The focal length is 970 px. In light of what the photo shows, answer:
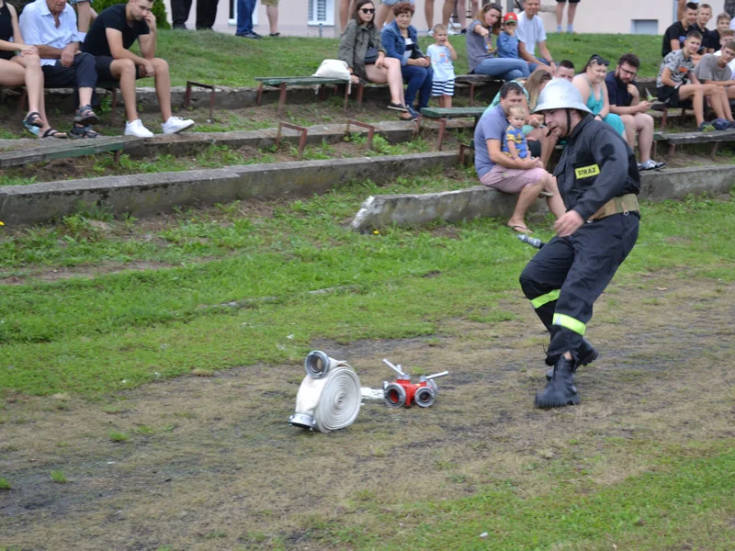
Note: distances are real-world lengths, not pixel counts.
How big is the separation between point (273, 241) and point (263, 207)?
884mm

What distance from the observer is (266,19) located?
24.7 meters

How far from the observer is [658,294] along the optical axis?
8.50m

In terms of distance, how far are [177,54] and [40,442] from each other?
1022 cm

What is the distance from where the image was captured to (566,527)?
4098 mm

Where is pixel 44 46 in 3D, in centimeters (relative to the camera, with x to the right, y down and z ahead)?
(-338, -240, 1012)

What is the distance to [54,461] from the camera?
4.73 m

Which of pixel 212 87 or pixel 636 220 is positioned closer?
pixel 636 220

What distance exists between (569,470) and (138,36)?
777cm

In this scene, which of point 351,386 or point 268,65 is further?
point 268,65

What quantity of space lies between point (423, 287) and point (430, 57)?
609cm

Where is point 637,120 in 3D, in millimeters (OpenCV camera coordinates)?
(3532, -2028, 12688)

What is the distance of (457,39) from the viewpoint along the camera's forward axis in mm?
18844

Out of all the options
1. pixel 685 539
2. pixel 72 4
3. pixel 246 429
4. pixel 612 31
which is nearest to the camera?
pixel 685 539

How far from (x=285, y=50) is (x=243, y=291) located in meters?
8.93

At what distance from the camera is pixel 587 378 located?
6215mm

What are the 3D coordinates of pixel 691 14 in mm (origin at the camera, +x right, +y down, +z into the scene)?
(5387, -4347, 16109)

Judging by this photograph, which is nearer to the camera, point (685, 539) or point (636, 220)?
point (685, 539)

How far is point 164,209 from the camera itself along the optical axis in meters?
9.26

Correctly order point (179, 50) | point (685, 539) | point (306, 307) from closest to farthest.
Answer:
point (685, 539), point (306, 307), point (179, 50)

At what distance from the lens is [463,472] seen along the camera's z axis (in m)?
4.68

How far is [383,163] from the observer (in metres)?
11.1

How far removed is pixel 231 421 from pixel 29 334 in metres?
1.94
